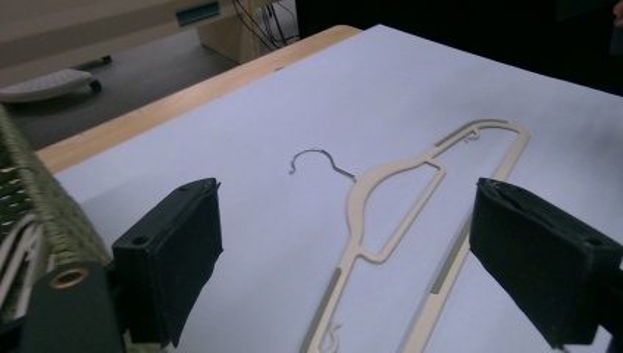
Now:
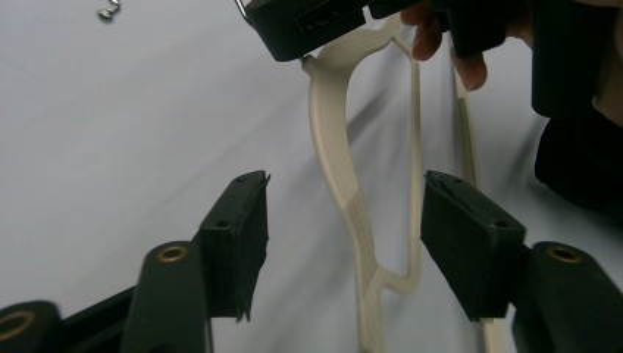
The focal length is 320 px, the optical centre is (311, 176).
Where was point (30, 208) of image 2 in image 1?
[280, 214]
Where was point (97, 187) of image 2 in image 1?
[310, 205]
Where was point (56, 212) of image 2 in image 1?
[293, 217]
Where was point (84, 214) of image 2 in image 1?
[307, 218]
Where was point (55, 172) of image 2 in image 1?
[286, 198]
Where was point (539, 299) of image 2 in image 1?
on the gripper
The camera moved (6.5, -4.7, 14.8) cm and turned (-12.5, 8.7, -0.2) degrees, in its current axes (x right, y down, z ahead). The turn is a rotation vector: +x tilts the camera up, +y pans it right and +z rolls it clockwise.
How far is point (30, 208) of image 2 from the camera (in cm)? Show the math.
Same point in image 1: (280, 214)
Lens distortion: small
Without the rotation = (280, 214) rotated by (12.5, -8.7, 0.2) degrees = (230, 144)
Parallax in x = 230 − 30 = 200 px
Pixels from centre = 230 − 311 = -81 px
Depth = (focal length × move right − pixels from centre × move ahead) ÷ parallax = (320 × 6.5 − (-81) × 14.8) ÷ 200 = (2080 − (-1198.8)) ÷ 200 = 3278.8 ÷ 200 = 16.4 cm
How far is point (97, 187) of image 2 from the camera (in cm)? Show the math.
Same point in image 1: (310, 205)
Lens distortion: small
Without the rotation = (310, 205) rotated by (12.5, -8.7, 0.2) degrees = (261, 135)
Parallax in x = 261 − 97 = 164 px
Pixels from centre = 261 − 311 = -50 px
Depth = (focal length × move right − pixels from centre × move ahead) ÷ parallax = (320 × 6.5 − (-50) × 14.8) ÷ 164 = (2080 − (-740)) ÷ 164 = 2820 ÷ 164 = 17.2 cm
